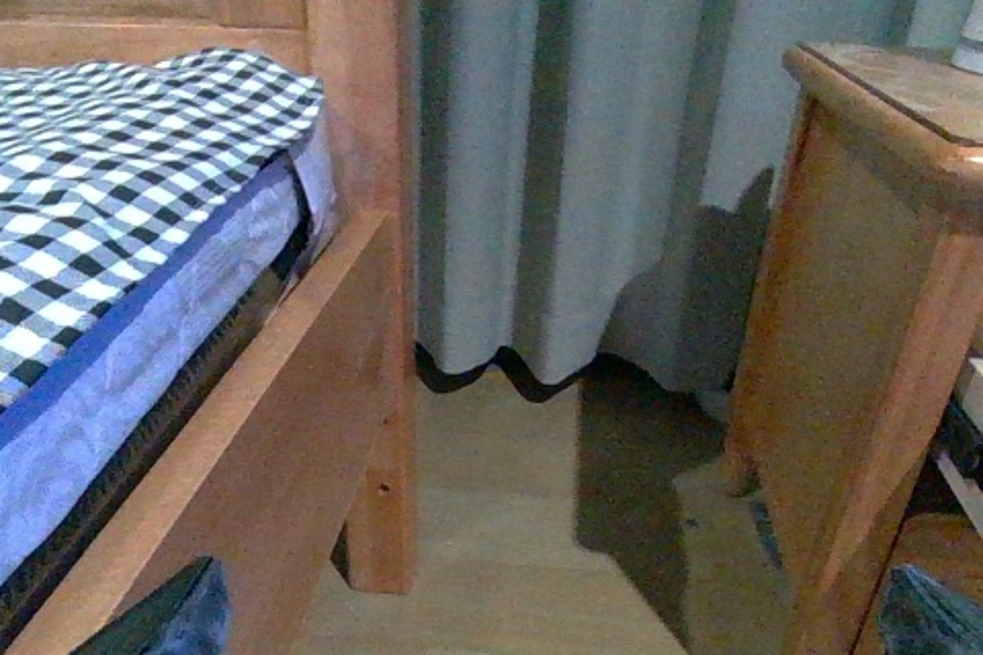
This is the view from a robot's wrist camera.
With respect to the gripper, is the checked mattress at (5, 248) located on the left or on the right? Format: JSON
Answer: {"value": "left"}
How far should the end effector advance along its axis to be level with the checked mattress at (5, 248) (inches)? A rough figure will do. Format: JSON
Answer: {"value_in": 7}
